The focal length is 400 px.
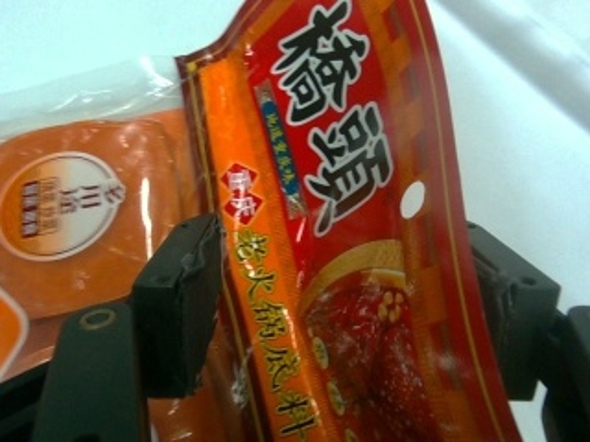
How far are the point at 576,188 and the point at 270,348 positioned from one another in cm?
11.7

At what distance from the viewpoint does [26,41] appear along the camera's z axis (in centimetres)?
17.0

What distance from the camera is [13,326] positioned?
104 millimetres

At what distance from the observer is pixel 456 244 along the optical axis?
0.231 feet

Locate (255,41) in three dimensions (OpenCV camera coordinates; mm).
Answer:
(-13, -59, 131)

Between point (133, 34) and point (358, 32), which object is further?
point (133, 34)

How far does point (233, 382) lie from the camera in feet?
0.354

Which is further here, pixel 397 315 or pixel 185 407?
pixel 185 407

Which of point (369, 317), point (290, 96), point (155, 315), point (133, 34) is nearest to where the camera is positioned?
point (155, 315)

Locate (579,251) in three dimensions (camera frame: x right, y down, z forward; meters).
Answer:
(0.093, 0.010, 0.131)

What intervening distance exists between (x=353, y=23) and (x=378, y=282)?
0.207ft

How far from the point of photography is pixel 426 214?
0.257 feet

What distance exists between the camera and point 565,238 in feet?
0.436

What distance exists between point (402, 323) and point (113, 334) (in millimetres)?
54

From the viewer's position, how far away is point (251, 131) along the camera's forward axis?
12.9 centimetres

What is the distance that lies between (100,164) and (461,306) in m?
0.108

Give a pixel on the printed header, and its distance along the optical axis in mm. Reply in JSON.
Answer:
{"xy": [332, 185], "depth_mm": 105}

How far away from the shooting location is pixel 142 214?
11.8 cm
